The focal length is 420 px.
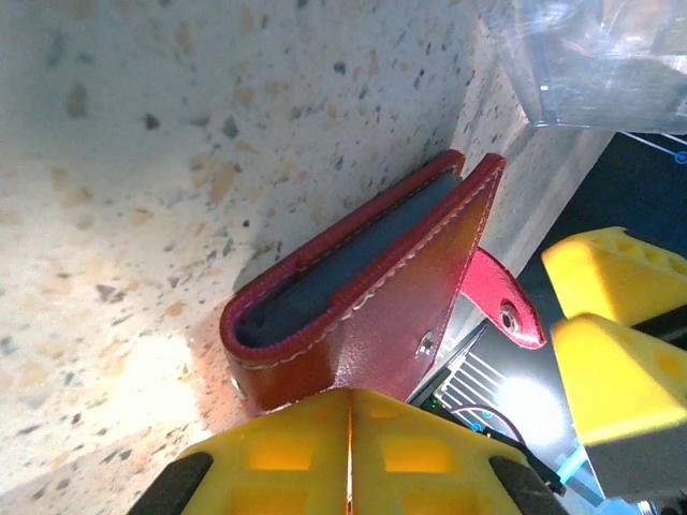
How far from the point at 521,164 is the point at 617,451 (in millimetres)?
121

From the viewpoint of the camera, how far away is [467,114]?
0.105 meters

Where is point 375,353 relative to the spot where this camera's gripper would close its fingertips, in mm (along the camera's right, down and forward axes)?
(6, -12, 4)

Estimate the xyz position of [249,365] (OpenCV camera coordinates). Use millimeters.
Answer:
(-14, 16, 63)

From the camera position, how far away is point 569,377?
13.8cm

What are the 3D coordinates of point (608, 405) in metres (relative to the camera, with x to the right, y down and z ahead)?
(0.082, 0.046, 0.129)

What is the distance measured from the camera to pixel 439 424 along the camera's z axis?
71 millimetres

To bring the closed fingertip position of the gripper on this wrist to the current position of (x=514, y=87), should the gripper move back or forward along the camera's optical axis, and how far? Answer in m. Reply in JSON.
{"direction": "forward", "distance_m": 0.025}

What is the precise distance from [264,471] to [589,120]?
0.459 feet

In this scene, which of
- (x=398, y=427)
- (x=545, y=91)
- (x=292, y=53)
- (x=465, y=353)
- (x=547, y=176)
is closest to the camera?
(x=292, y=53)

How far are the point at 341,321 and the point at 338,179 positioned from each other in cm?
2.5

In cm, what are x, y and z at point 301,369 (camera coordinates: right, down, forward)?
(-0.7, 1.9, 6.9)

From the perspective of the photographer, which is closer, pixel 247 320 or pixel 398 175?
pixel 247 320

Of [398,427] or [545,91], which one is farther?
[545,91]

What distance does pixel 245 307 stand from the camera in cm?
6.9

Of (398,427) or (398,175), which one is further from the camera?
(398,175)

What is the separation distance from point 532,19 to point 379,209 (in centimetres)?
4.8

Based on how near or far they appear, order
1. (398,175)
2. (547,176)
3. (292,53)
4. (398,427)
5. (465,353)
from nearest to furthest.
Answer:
(292,53), (398,427), (398,175), (547,176), (465,353)

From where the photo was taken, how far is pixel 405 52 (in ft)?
0.224

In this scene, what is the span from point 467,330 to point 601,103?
0.386 m

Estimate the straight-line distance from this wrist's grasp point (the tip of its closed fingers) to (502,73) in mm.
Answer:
92

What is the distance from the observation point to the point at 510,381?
2.351ft

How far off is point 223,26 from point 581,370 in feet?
0.469

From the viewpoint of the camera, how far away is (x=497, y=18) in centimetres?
8.2

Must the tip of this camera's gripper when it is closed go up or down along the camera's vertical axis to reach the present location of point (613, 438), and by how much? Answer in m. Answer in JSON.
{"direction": "down", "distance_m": 0.023}

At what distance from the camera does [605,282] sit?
175mm

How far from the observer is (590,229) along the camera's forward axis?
64.6cm
